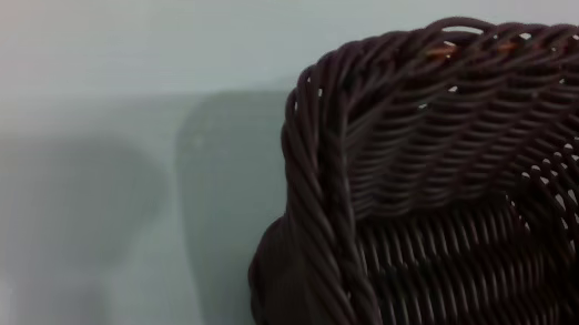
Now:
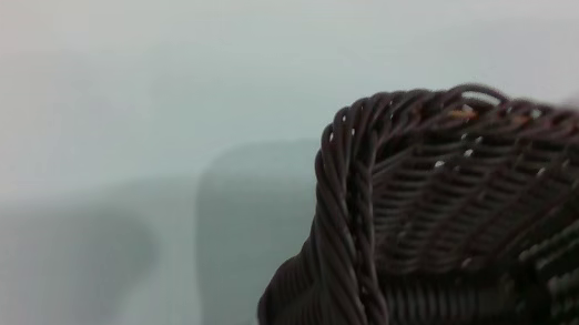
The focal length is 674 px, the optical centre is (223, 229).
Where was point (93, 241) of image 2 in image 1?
[73, 155]
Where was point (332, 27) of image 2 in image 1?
out of view
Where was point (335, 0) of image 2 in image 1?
out of view
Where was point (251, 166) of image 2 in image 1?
[254, 94]
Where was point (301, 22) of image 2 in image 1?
out of view
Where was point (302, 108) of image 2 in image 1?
[315, 36]
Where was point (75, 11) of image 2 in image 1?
out of view
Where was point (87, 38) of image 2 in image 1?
out of view
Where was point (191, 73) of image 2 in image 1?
out of view
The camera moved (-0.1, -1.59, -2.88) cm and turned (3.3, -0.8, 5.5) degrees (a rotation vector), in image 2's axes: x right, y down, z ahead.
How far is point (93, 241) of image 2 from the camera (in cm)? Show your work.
Same point in image 1: (73, 155)
Lens distortion: small
With the camera's turn undone = (73, 155) rotated by (-3.3, 0.8, -5.5) degrees = (79, 208)
Disparity in y = 208 − 241 = -33 px
Pixels from centre = 208 − 229 = -21 px
Depth = (focal length × move down − pixels from centre × move ahead) / disparity = (674 × (-1.59) − (-21) × (-2.88)) / (-33) = (-1071.66 − 60.48) / (-33) = -1132.14 / (-33) = 34.3 cm
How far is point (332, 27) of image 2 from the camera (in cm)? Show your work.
Same point in image 1: out of view, so can't triangulate
Depth ≈ 43.2 cm
